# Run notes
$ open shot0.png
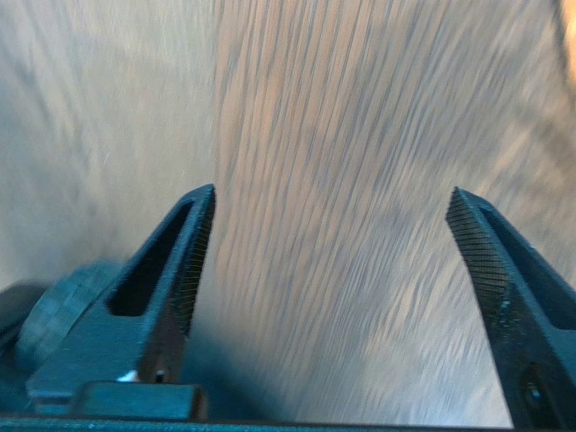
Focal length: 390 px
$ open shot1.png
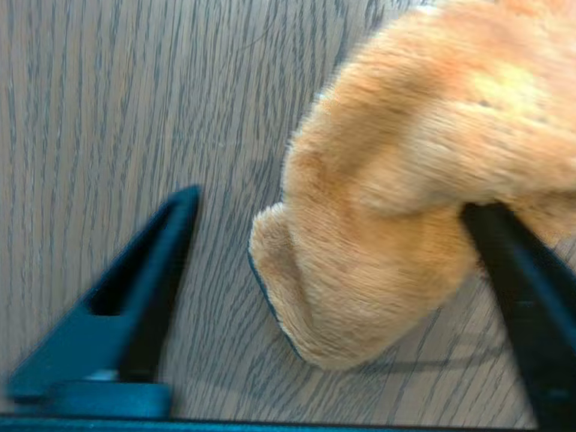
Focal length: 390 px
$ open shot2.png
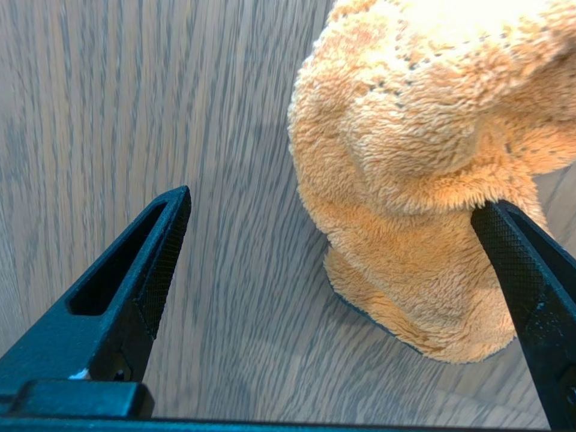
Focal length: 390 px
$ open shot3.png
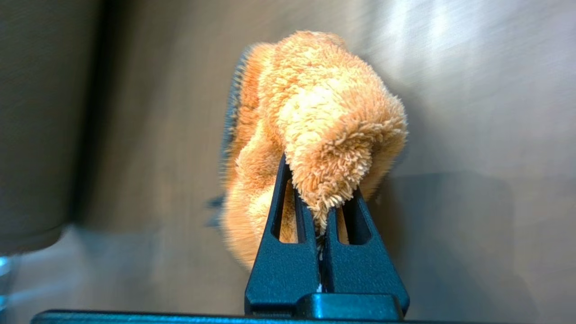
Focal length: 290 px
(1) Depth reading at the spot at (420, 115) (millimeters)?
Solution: Around 149 mm.
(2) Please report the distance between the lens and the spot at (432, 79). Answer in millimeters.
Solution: 147 mm, roughly.
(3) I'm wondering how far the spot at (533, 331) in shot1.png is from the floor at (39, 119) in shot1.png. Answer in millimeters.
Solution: My estimate is 212 mm.
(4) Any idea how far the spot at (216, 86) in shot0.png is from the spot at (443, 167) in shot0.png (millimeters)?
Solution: roughly 154 mm
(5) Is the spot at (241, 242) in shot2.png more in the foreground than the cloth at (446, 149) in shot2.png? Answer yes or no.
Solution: No
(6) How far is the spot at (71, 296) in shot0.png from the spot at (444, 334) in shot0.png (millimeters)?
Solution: 341 mm
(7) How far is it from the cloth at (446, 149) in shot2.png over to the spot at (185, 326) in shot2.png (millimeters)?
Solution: My estimate is 178 mm.
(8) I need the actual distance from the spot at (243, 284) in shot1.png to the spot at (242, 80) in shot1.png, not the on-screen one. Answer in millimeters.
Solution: ~93 mm
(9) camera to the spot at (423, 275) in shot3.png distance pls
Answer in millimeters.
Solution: The camera is 145 mm from the spot at (423, 275) in shot3.png.
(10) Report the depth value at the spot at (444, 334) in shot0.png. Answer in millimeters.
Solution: That's 279 mm.
